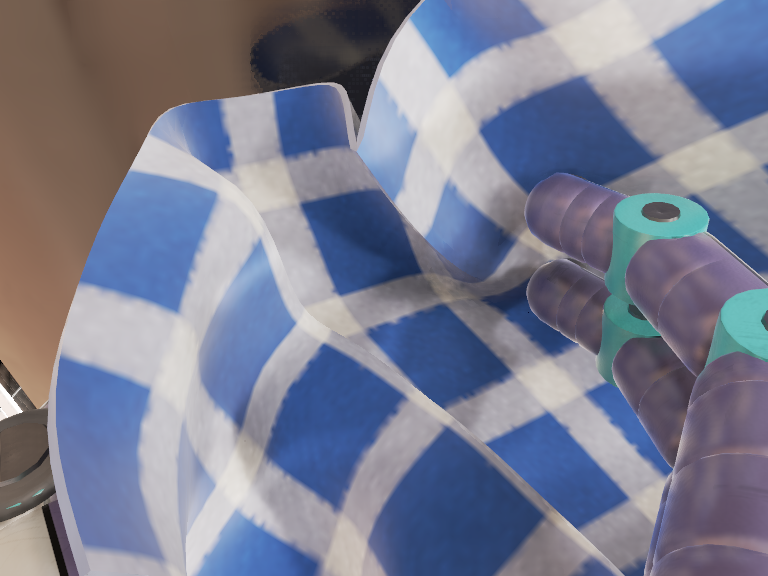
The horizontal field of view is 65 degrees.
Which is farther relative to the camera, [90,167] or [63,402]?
[90,167]

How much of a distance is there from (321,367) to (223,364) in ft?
0.073

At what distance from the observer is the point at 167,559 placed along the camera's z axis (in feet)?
0.223

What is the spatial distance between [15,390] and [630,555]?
241 millimetres

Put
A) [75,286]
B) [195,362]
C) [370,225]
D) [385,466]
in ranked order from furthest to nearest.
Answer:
1. [75,286]
2. [370,225]
3. [385,466]
4. [195,362]

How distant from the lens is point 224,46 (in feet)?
0.381

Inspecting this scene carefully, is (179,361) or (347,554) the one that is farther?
(347,554)

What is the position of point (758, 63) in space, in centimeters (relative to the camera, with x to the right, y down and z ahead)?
(5.4, -3.3, 8.7)

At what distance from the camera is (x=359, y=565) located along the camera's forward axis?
0.352 feet

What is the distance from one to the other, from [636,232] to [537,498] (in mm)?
48

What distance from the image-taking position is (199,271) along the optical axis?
8.8 cm

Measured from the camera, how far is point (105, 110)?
0.135 m

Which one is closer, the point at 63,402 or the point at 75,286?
the point at 63,402

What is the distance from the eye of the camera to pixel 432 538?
0.321ft

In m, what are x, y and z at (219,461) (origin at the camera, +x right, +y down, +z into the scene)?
(-0.027, 0.029, 0.100)

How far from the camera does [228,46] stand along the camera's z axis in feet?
0.380

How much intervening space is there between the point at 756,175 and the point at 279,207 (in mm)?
87

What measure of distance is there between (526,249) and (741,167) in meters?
0.041

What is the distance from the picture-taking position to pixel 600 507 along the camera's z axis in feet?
0.394

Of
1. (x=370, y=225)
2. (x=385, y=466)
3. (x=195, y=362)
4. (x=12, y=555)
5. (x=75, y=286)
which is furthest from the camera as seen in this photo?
(x=75, y=286)

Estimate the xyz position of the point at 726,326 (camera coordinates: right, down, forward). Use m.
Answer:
(0.040, 0.005, 0.070)

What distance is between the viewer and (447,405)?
0.409 feet

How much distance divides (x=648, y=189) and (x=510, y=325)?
0.137 ft
